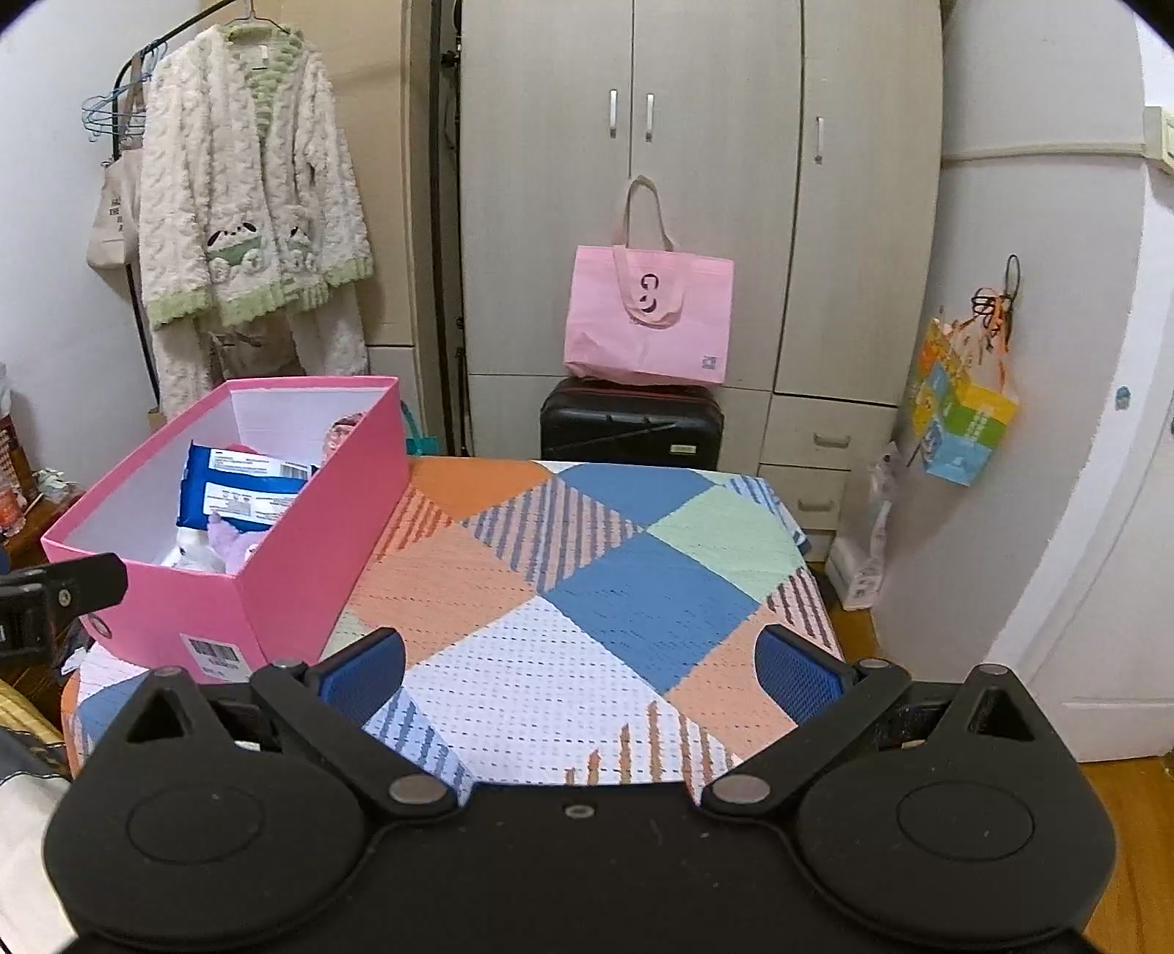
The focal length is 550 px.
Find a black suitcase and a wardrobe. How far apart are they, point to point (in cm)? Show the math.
Black suitcase: pixel (630, 426), depth ≈ 100.4 cm
Wardrobe: pixel (695, 183), depth ≈ 93.6 cm
Offset across the image ≈ 51.7 cm
Depth offset = 100.4 - 93.6 = 6.8 cm
Straight-line distance = √(offset across the image² + depth offset²) = √(51.7² + 6.8²) = 52.1 cm
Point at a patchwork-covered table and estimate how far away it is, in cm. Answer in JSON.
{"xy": [588, 585], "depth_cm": 40.6}
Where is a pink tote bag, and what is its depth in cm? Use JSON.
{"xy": [650, 321], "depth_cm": 99.1}
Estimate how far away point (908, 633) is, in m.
1.047
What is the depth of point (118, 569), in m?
0.144
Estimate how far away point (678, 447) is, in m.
1.009
